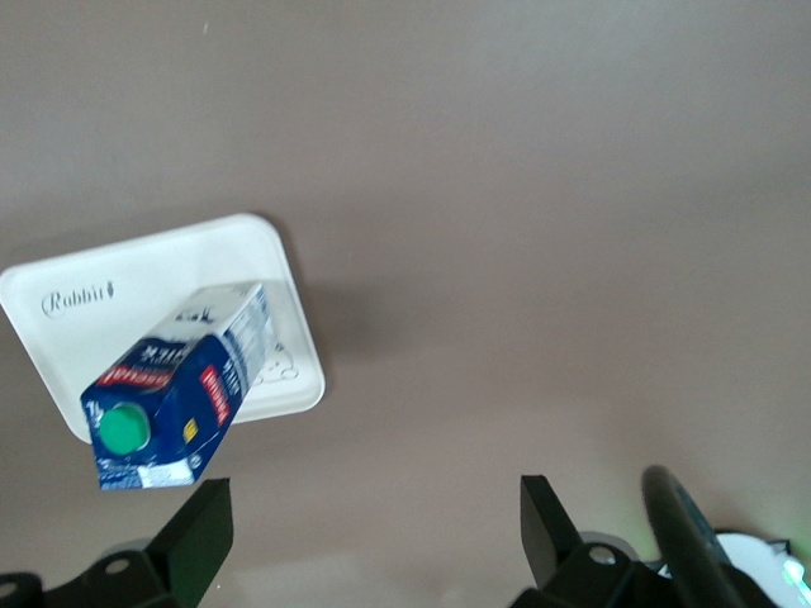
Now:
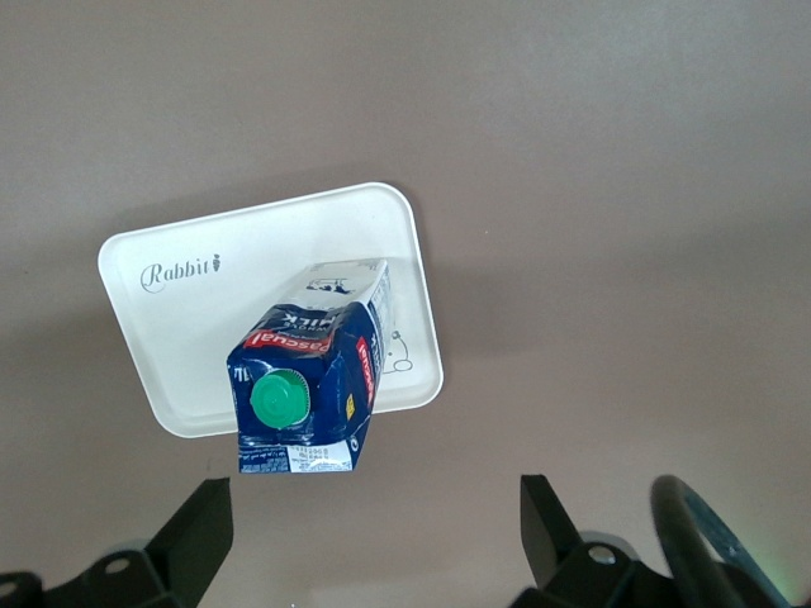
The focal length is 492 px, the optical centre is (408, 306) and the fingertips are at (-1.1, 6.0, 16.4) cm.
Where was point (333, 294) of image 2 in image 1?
[197, 324]
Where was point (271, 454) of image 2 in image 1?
[125, 473]
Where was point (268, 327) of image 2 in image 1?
[125, 363]
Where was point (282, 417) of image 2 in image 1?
[125, 445]
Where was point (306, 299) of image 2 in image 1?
[171, 331]
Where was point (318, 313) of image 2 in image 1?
[177, 345]
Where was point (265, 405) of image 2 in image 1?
[111, 436]
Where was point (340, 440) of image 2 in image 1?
[179, 459]
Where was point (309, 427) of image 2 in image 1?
[151, 450]
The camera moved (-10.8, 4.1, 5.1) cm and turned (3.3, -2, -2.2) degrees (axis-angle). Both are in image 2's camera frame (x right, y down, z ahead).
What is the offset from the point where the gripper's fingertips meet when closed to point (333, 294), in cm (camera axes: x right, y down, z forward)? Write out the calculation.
Same point in image 1: (197, 324)
Lens distortion: small
Without the rotation = (197, 324) rotated by (-3.3, 2, 2.2) degrees = (215, 344)
Disparity in x = 215 - 333 = -118 px
Pixels from centre = 215 - 408 = -193 px
Depth = (focal length · move right - pixels from centre · move ahead) / disparity = (492 · (-10.8) - (-193) · 5.1) / (-118) = (-5313.6 - (-984.3)) / (-118) = -4329.3 / (-118) = 36.7 cm
Right of the camera = (x - centre x) · depth / focal length = (333 - 408) · 36.7 / 492 = -5.6 cm
Down from the camera = (y - centre y) · depth / focal length = (294 - 306) · 36.7 / 492 = -0.9 cm
From the fingertips = (right, down, depth) - fingertips = (-5.6, -0.9, 36.7) - (-1.1, 6.0, 16.4) = (-4.5, -6.9, 20.3) cm
Between the fingers? no
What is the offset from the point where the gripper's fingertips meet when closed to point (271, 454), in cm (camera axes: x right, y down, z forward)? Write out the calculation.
Same point in image 1: (125, 473)
Lens distortion: small
Without the rotation = (125, 473) rotated by (-3.3, 2, 2.2) degrees = (135, 491)
Disparity in x = 135 - 271 = -136 px
Pixels from centre = 135 - 408 = -273 px
Depth = (focal length · move right - pixels from centre · move ahead) / disparity = (492 · (-10.8) - (-273) · 5.1) / (-136) = (-5313.6 - (-1392.3)) / (-136) = -3921.3 / (-136) = 28.8 cm
Right of the camera = (x - centre x) · depth / focal length = (271 - 408) · 28.8 / 492 = -8.0 cm
Down from the camera = (y - centre y) · depth / focal length = (454 - 306) · 28.8 / 492 = 8.7 cm
From the fingertips = (right, down, depth) - fingertips = (-8.0, 8.7, 28.8) - (-1.1, 6.0, 16.4) = (-6.9, 2.7, 12.4) cm
Between the fingers? no
